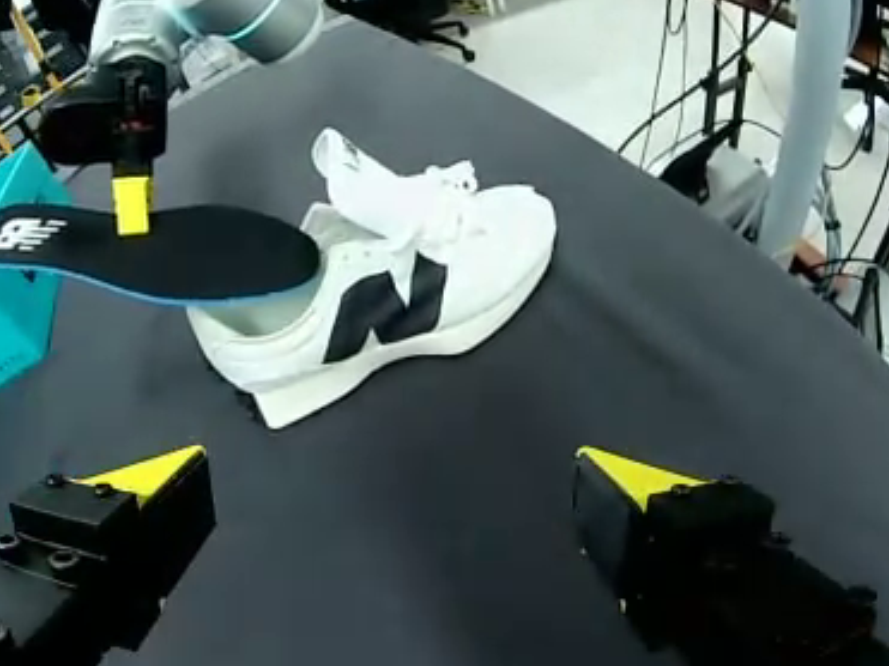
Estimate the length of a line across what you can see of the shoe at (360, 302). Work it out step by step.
Actual size: about 25.4 cm
Edges: (267, 426), (465, 163)
Apparent size = sqrt((465 - 267)^2 + (426 - 163)^2) = 329 px
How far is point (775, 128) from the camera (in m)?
1.55
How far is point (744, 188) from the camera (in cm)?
97.1
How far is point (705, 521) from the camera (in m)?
0.06
